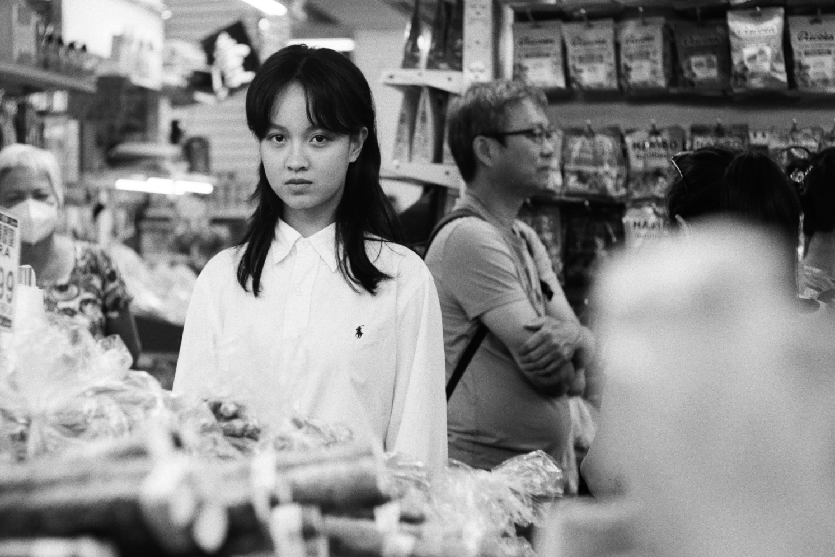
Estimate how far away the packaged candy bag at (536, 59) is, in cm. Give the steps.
Edge pixels: (545, 21), (545, 89)
Real size ≈ 24.5 cm
Size in the image = 89 - 21 = 68 px
Focal length ≈ 1120 px
Distance = focal length * real size / size in the image = 1120 * 24.5 / 68 = 403.5 cm
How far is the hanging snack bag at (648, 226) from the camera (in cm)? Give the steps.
Edge pixels: (633, 201), (633, 246)
Real size ≈ 15.9 cm
Size in the image = 246 - 201 = 45 px
Distance = focal length * real size / size in the image = 1120 * 15.9 / 45 = 395.7 cm
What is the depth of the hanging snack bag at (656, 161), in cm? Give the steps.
Edge pixels: (651, 124), (651, 197)
Real size ≈ 25.7 cm
Size in the image = 197 - 124 = 73 px
Distance = focal length * real size / size in the image = 1120 * 25.7 / 73 = 394.3 cm
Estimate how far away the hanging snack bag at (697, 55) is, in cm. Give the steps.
Edge pixels: (700, 21), (700, 90)
Real size ≈ 23.7 cm
Size in the image = 90 - 21 = 69 px
Distance = focal length * real size / size in the image = 1120 * 23.7 / 69 = 384.7 cm
